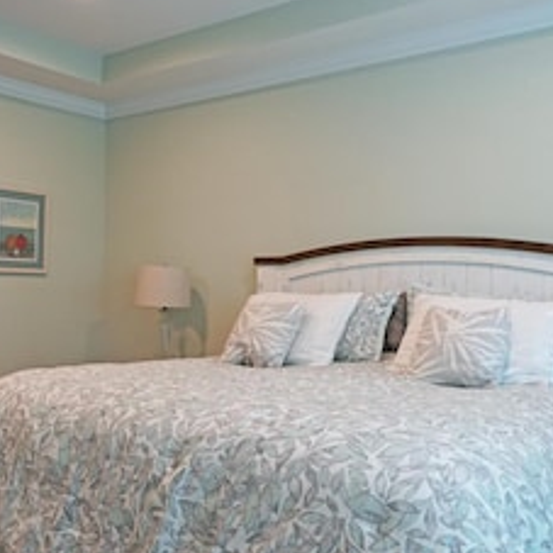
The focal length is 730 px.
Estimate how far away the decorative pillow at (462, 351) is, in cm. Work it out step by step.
Edge pixels: (408, 358), (508, 358)
Real span: about 37.1 cm
Span in the image = 508 - 408 = 100 px
Distance from the camera = focal length * real span / span in the image = 730 * 37.1 / 100 = 270.8 cm
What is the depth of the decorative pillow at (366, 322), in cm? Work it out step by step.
Edge pixels: (377, 292), (356, 362)
Real span: about 34.0 cm
Span in the image = sqrt((377 - 356)^2 + (362 - 292)^2) = 73 px
Distance from the camera = focal length * real span / span in the image = 730 * 34.0 / 73 = 340.0 cm
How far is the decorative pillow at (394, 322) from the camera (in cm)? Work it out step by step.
Edge pixels: (405, 291), (388, 352)
Real span: about 30.0 cm
Span in the image = sqrt((405 - 388)^2 + (352 - 291)^2) = 63 px
Distance from the camera = focal length * real span / span in the image = 730 * 30.0 / 63 = 347.6 cm
